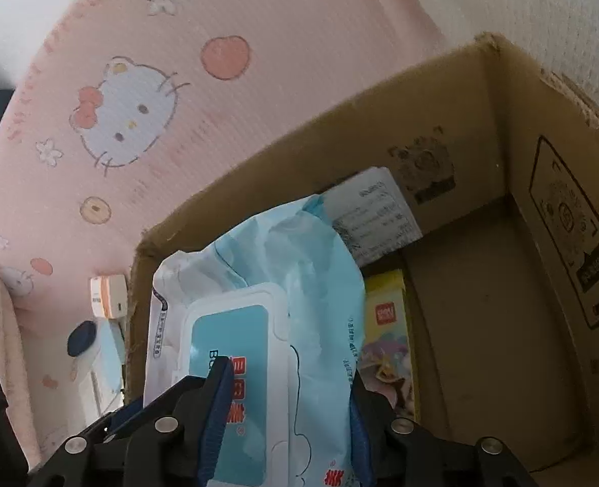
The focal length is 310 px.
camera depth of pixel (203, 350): 13 cm
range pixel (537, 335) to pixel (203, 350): 26 cm
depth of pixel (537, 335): 20 cm
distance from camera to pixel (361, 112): 16 cm
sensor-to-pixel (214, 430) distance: 8 cm
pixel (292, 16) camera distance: 34 cm
